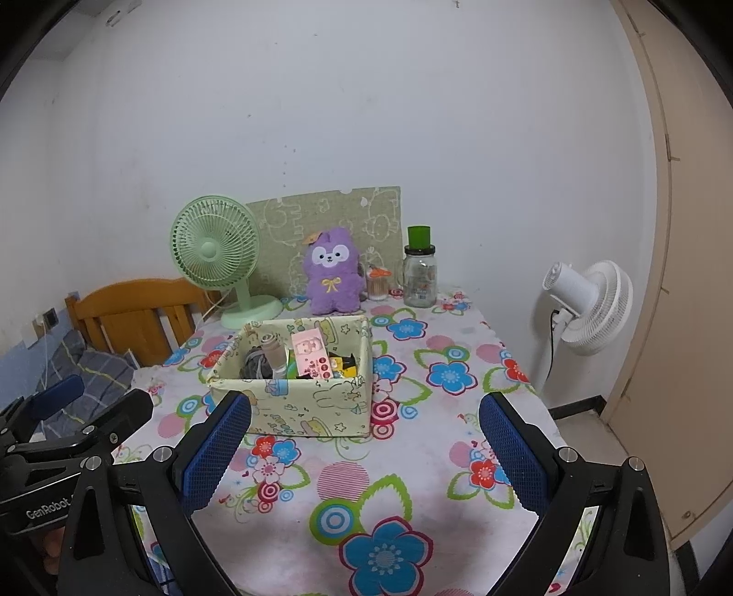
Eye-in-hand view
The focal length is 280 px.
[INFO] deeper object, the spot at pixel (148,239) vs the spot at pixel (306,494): the spot at pixel (148,239)
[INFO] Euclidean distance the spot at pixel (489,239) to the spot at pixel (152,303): 111.4 cm
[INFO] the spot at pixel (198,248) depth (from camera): 51.2 cm
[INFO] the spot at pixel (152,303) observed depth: 78.6 cm
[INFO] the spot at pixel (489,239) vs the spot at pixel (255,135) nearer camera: the spot at pixel (255,135)
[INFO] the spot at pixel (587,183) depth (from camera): 63.1 cm
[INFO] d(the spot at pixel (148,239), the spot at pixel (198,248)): 44.1 cm
